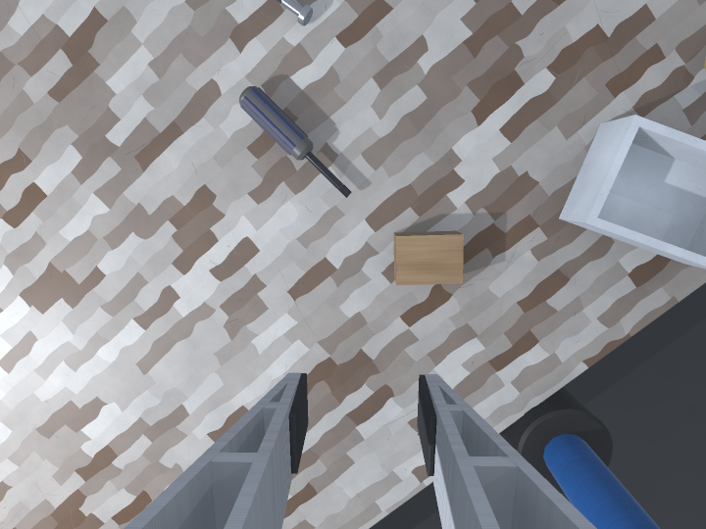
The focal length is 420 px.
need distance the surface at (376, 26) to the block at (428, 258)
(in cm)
Roughly 19.8cm in a straight line.
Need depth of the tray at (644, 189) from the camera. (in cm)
Looks like 36.3cm.
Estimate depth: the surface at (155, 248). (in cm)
Approximately 38.6cm.
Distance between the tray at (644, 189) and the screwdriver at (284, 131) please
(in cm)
Roughly 31.5cm.
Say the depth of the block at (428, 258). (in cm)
35.3cm.
